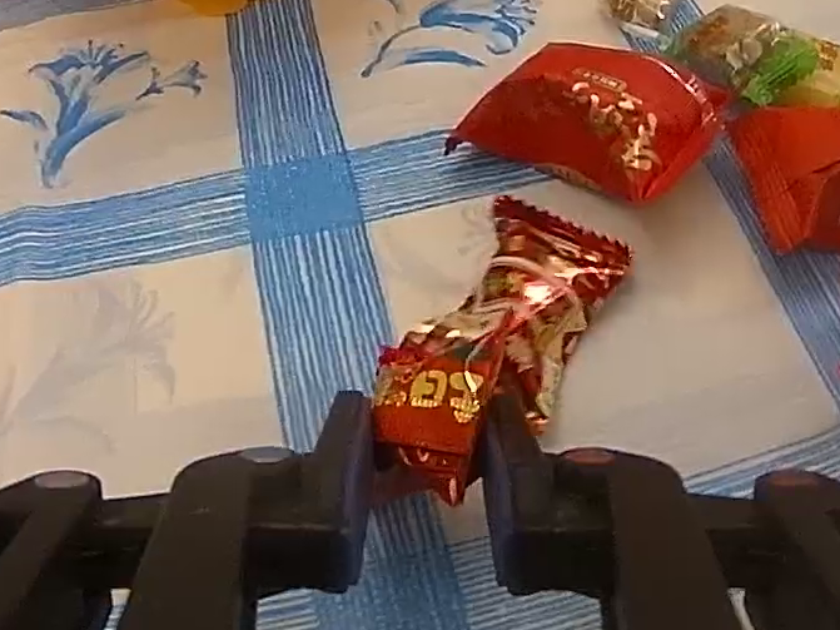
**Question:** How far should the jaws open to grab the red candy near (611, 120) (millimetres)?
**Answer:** 34mm

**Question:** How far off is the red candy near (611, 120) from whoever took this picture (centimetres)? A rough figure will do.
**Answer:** 21cm

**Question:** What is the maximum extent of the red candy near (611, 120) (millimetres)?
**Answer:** 54mm

